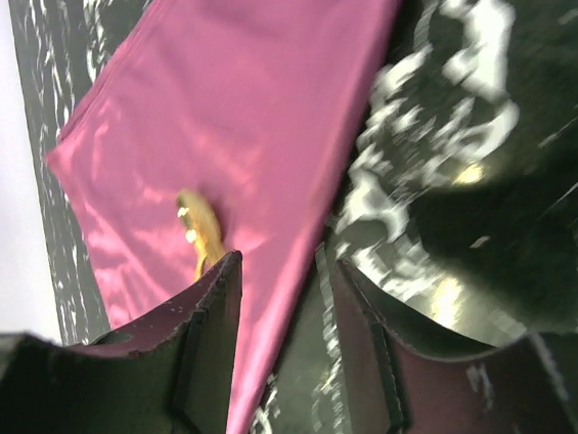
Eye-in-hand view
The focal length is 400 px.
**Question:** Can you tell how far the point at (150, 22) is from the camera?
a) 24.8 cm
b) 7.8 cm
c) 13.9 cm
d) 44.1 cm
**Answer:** a) 24.8 cm

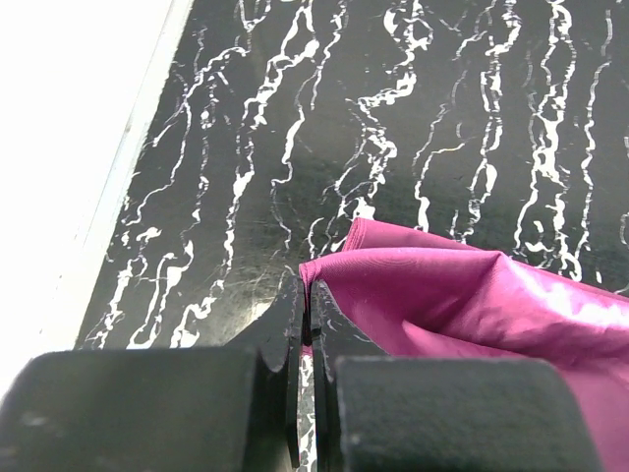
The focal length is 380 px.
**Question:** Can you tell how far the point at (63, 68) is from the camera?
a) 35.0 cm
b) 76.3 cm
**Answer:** a) 35.0 cm

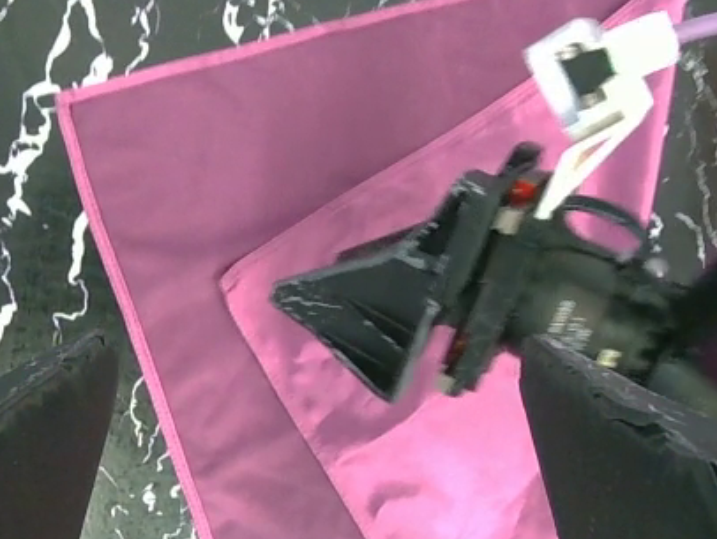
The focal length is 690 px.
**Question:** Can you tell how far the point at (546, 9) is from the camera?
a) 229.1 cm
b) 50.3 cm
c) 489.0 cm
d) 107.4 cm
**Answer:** b) 50.3 cm

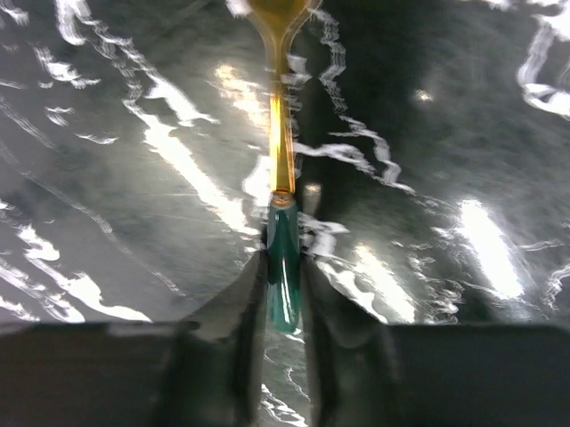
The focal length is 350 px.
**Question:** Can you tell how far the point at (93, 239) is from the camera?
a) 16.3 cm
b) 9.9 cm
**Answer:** a) 16.3 cm

